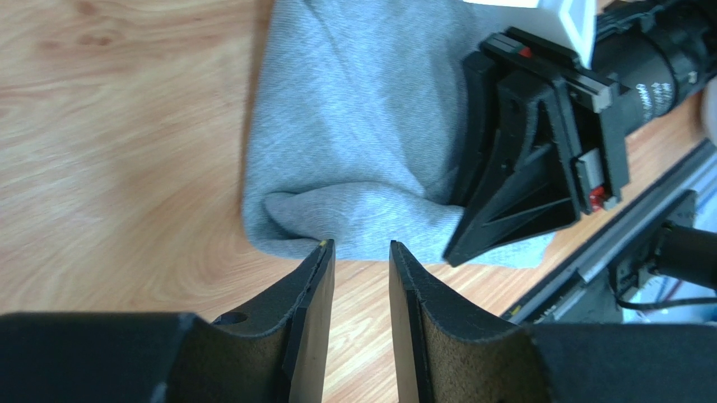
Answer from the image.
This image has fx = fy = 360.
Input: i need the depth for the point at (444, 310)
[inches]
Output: 3.1 in
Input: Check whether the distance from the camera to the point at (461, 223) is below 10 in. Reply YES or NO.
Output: YES
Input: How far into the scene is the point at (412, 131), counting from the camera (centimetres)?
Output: 22.2 cm
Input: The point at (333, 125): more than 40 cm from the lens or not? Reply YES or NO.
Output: NO
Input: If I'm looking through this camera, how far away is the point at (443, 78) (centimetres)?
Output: 22.3 cm
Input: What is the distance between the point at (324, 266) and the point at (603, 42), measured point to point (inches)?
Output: 6.6 in
